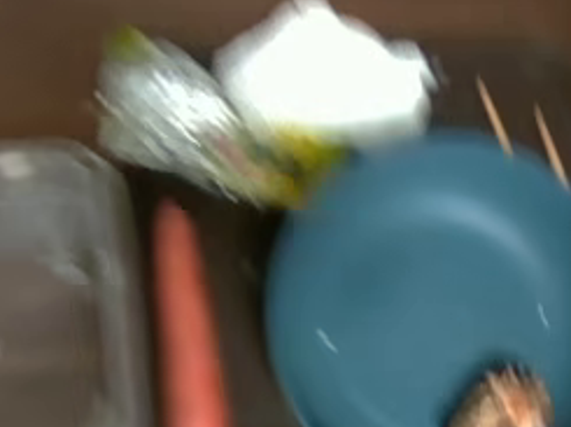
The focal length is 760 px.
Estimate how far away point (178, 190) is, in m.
0.416
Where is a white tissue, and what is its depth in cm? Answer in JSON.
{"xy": [313, 78], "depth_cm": 42.9}
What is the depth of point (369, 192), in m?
0.412
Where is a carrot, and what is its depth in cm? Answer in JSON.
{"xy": [194, 393], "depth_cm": 35.9}
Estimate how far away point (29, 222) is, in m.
0.357
